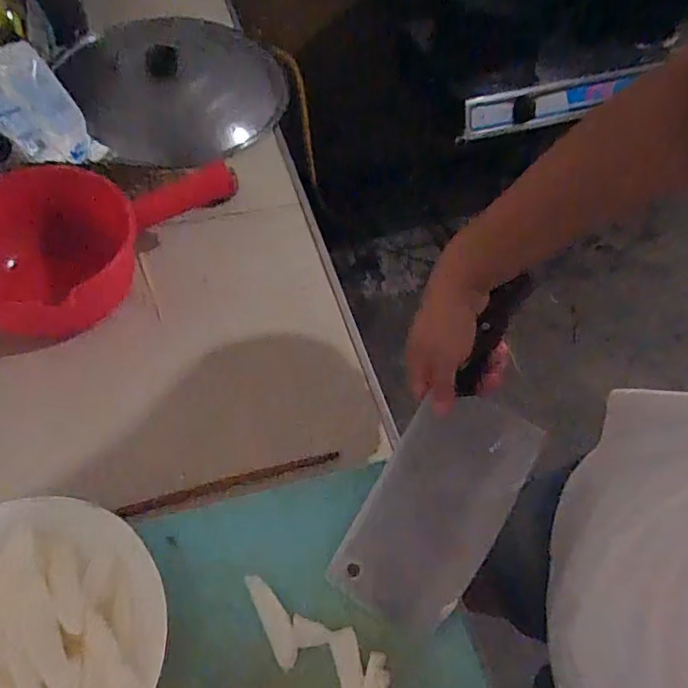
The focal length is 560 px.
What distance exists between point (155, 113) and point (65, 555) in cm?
71.0

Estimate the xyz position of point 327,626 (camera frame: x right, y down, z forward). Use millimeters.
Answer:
(-13, 215, 436)

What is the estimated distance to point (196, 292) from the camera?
59.1cm

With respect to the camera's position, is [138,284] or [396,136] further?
[396,136]

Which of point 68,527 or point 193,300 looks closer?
point 68,527

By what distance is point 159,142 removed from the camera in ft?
2.984

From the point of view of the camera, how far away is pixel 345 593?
1.462 ft

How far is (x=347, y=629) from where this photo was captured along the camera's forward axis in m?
0.432

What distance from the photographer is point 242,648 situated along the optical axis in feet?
1.377

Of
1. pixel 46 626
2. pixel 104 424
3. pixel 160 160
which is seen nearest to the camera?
pixel 46 626

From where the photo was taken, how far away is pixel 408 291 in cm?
157.1

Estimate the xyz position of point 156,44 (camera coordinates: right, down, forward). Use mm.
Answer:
(-265, -425, 778)

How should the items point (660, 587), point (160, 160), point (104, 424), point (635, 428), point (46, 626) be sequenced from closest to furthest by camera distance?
1. point (660, 587)
2. point (46, 626)
3. point (635, 428)
4. point (104, 424)
5. point (160, 160)

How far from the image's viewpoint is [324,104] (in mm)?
1223

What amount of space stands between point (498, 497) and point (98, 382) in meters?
0.387

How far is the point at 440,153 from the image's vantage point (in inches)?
59.80

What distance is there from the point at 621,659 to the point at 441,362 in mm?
229

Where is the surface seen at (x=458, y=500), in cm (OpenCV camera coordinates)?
(9.0, 12.3, 45.2)

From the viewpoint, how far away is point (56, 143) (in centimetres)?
63.9

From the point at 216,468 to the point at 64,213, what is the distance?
299mm

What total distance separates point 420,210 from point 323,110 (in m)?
0.489

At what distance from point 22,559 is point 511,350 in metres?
0.404

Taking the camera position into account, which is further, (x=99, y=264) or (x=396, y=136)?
(x=396, y=136)
